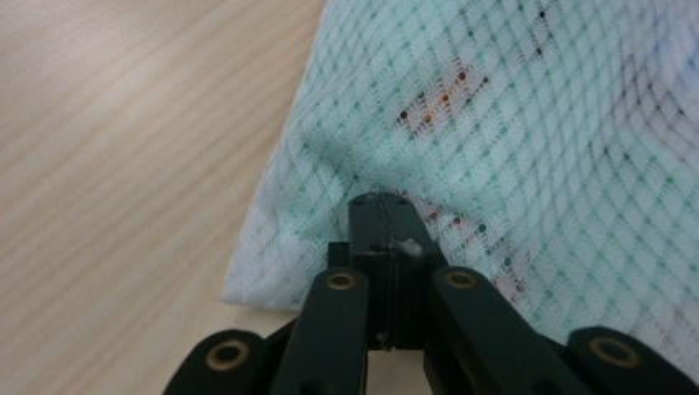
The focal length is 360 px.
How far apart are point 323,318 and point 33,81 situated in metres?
0.19

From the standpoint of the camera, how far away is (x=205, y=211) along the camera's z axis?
0.14 meters

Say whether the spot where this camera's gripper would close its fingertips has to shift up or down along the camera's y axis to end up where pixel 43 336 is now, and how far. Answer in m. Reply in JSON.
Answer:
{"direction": "down", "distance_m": 0.039}

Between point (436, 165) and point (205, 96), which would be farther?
point (205, 96)

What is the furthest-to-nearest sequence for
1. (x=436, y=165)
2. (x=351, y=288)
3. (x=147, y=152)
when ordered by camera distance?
1. (x=147, y=152)
2. (x=436, y=165)
3. (x=351, y=288)

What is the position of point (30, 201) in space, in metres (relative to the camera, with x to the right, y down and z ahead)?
(-0.125, 0.001, 0.139)

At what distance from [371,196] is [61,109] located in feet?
0.48

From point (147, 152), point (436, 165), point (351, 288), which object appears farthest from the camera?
point (147, 152)

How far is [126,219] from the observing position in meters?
0.14

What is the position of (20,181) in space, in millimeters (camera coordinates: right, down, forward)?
(-132, -6, 142)

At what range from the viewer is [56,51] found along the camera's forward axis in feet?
0.56

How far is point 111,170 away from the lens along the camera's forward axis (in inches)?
5.71

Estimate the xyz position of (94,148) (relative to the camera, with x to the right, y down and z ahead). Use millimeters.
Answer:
(-107, -21, 149)

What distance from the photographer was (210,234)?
13.5 centimetres

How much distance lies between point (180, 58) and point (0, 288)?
116 millimetres

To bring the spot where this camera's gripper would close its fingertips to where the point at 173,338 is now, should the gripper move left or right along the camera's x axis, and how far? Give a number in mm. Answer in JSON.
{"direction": "left", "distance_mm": 70}

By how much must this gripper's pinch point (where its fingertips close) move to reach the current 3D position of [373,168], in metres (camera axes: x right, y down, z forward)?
(-0.002, -0.017, 0.007)

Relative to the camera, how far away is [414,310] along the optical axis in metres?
0.08

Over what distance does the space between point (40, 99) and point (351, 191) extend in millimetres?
150

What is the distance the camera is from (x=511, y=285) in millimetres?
106

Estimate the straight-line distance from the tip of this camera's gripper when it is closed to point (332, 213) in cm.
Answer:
1.6

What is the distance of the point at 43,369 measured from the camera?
115 mm

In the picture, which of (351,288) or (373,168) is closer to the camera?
(351,288)

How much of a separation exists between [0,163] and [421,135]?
169 millimetres

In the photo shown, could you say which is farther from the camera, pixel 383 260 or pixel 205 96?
pixel 205 96

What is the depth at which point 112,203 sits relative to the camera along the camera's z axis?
0.14 metres

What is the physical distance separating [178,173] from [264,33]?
0.267 ft
